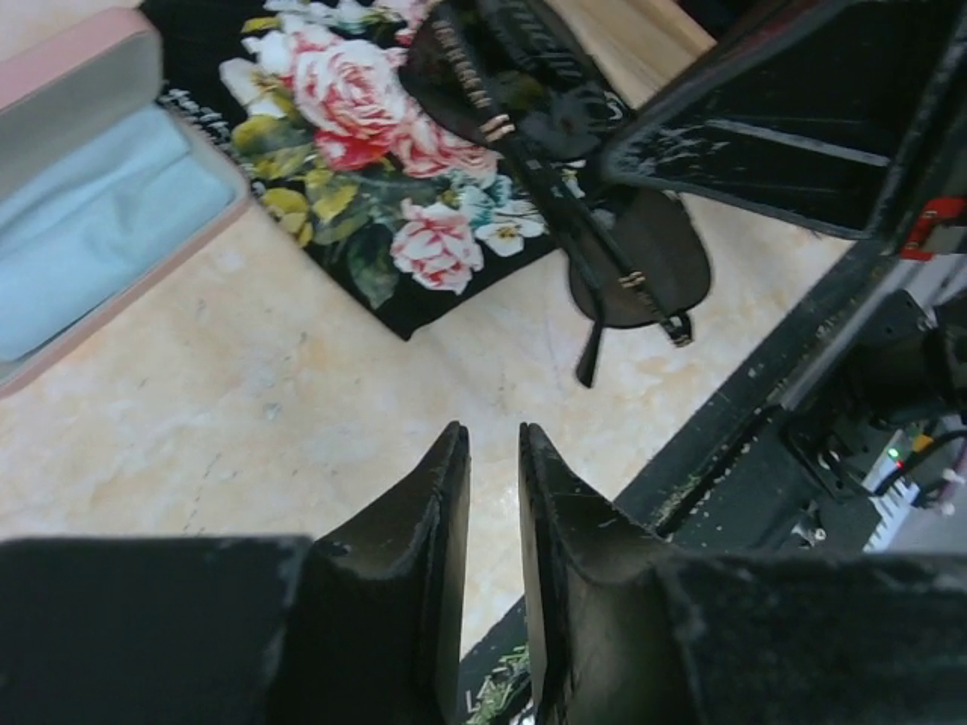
the small light-blue cloth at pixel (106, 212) left/right of gripper ... Left
the pink case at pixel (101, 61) depth along approach from the gripper tips ... 16.9 centimeters
the pink case left/right from fingers ... 16.5 centimeters to the left
range to the small light-blue cloth ... 29.6 centimeters
